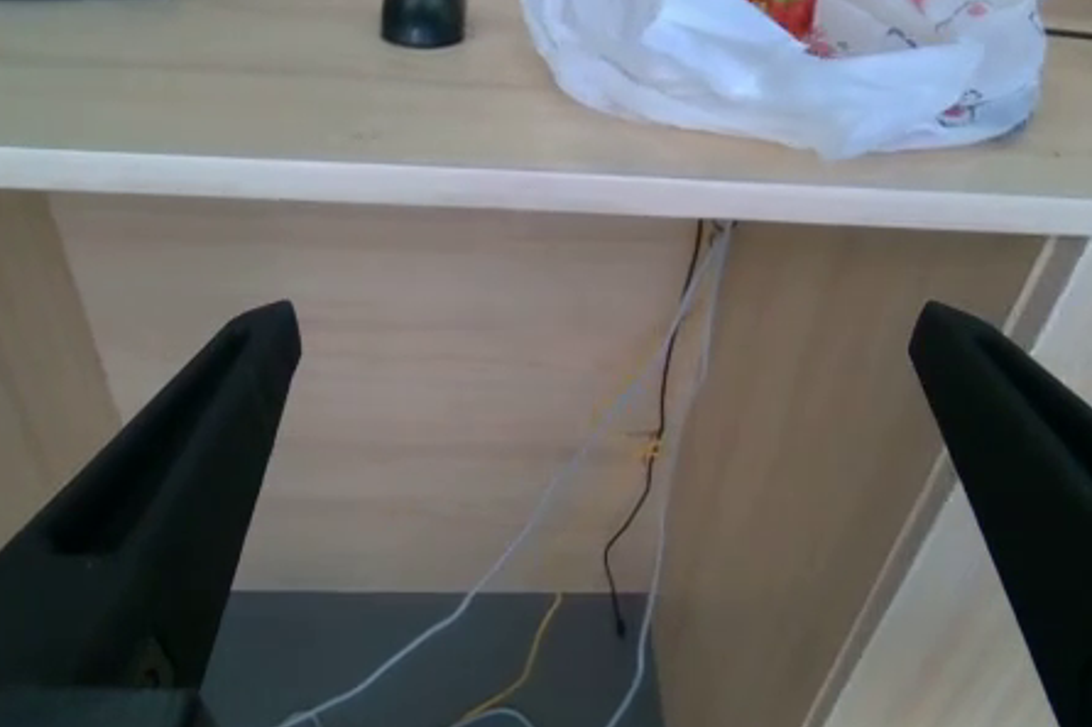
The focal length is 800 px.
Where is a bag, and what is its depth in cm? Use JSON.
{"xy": [659, 47], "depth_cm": 32.6}
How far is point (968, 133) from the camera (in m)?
0.401
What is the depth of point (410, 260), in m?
0.891
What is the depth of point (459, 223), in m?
0.870
